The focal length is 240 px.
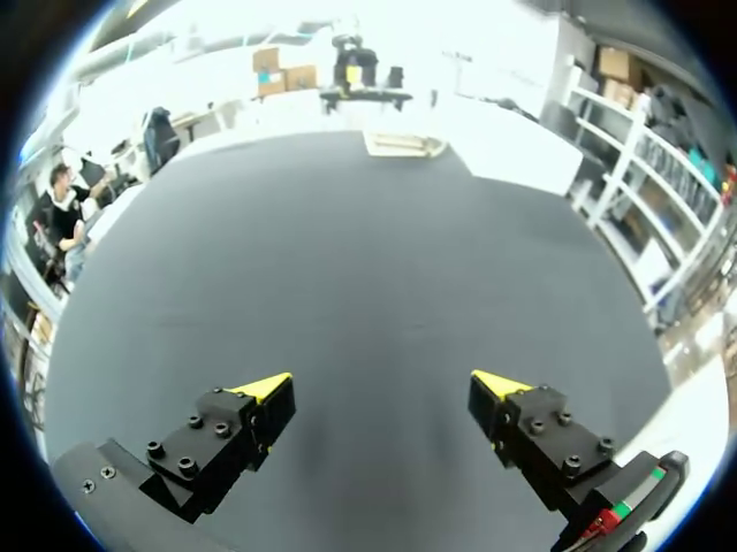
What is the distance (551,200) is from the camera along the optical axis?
0.479 m

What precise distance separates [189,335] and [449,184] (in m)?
0.493

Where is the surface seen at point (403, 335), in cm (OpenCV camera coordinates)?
(2.2, 4.8, 23.7)

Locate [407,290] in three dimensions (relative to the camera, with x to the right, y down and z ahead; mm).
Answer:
(29, 4, 272)

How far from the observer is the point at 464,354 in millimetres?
227

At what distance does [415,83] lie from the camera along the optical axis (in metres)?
2.034

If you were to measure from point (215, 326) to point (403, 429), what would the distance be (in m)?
0.218

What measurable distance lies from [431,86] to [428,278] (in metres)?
2.957

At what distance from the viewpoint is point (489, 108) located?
52.1cm

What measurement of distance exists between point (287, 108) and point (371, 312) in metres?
2.429

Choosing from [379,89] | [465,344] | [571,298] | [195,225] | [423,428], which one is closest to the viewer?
[423,428]

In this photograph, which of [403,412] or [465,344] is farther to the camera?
[465,344]

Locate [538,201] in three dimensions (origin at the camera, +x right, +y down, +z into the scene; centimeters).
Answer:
(36.4, -19.7, 45.7)

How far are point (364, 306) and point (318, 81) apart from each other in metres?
2.512

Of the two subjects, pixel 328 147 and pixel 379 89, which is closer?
pixel 328 147

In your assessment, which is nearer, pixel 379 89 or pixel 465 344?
pixel 465 344

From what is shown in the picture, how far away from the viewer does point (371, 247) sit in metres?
0.310

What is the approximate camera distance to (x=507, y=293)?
0.281 meters

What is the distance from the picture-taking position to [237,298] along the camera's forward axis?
247 millimetres

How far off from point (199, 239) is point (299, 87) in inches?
94.24

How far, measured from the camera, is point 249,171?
441mm

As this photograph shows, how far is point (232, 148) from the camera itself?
0.556 metres

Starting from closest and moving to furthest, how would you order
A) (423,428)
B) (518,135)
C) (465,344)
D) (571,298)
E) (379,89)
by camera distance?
(423,428), (465,344), (571,298), (518,135), (379,89)
